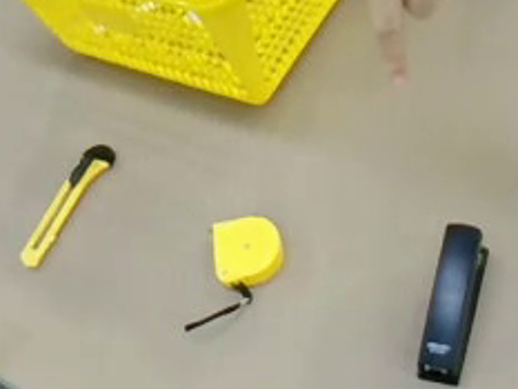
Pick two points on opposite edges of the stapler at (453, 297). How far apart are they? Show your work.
True size ≈ 12.0 cm
Edges: (435, 380), (471, 224)
Size in pixels = √((471 - 435)² + (380 - 224)²) = 160 px
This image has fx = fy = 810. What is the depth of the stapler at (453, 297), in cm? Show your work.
Distance = focal length × true size / size in pixels = 810 × 12.0 / 160 = 60.8 cm
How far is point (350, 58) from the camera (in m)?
0.797
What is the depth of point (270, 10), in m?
0.705
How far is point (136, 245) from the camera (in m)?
0.736
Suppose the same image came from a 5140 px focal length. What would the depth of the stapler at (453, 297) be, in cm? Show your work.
Distance = focal length × true size / size in pixels = 5140 × 12.0 / 160 = 385.5 cm
